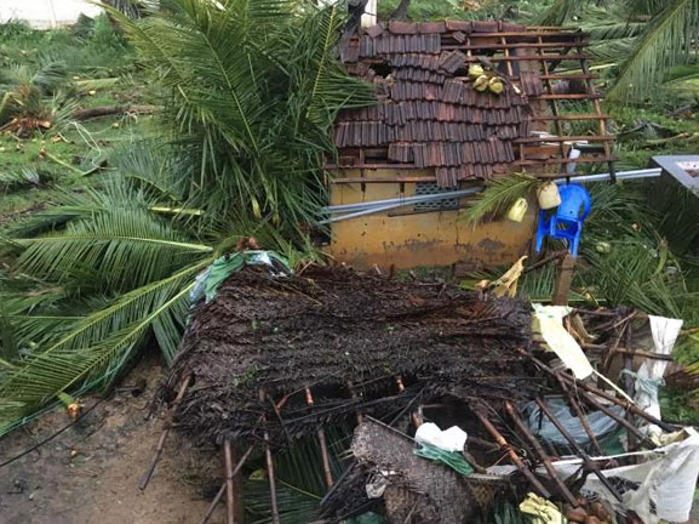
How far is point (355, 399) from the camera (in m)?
3.87
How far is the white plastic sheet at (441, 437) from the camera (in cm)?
355.9
